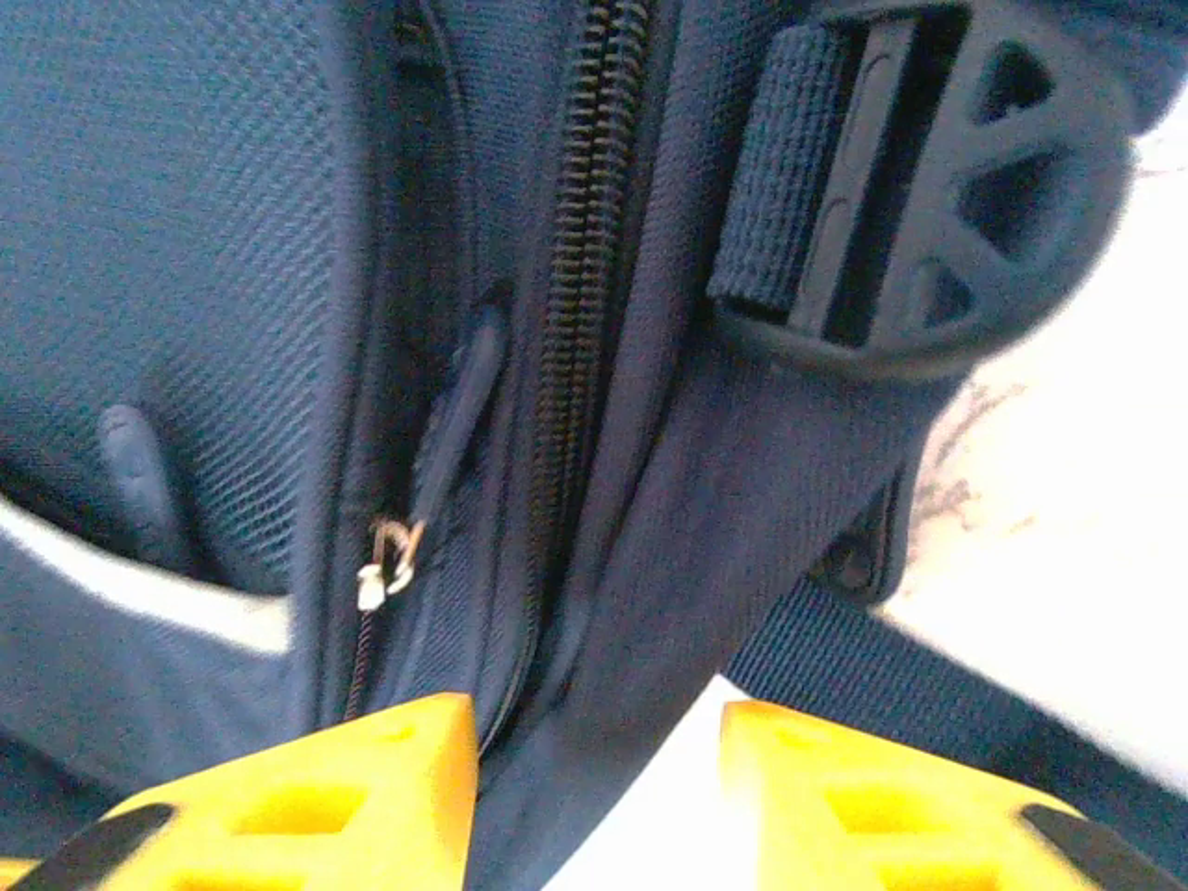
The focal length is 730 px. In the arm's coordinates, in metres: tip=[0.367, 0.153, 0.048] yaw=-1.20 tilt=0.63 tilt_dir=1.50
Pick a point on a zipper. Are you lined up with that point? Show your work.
Zipper: pixel (390, 574)
Spot straight below the gripper: (605, 720)
Gap right in the image ≈ -0.033 m
Gap up in the image ≈ 0.015 m
Image right, in the arm's axes = (cos(yaw), sin(yaw)) = (cos(-1.20), sin(-1.20)) = (0.362, -0.932)
Image up, in the arm's axes = (-sin(yaw), cos(yaw)) = (0.932, 0.362)
Move = gap right × image right + gap up × image up = -0.033 × (0.362, -0.932) + 0.015 × (0.932, 0.362) = (0.002, 0.036) m
New position = tip + move = (0.367, 0.153) + (0.002, 0.036) = (0.369, 0.189) m
Distance to move = √(0.002² + 0.036²) = 0.036 m
Lined up (within 0.02 m)? 0.036 ≥ 0.02, so no
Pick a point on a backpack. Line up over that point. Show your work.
Backpack: pixel (539, 483)
Spot straight below the gripper: (605, 720)
Gap right in the image ≈ -0.009 m
Gap up in the image ≈ 0.030 m
Image right, in the arm's axes = (cos(yaw), sin(yaw)) = (cos(-1.20), sin(-1.20)) = (0.362, -0.932)
Image up, in the arm's axes = (-sin(yaw), cos(yaw)) = (0.932, 0.362)
Move = gap right × image right + gap up × image up = -0.009 × (0.362, -0.932) + 0.030 × (0.932, 0.362) = (0.025, 0.019) m
New position = tip + move = (0.367, 0.153) + (0.025, 0.019) = (0.392, 0.172) m
Distance to move = √(0.025² + 0.019²) = 0.031 m
Lined up before moving (within 0.02 m)? 0.031 ≥ 0.02, so no
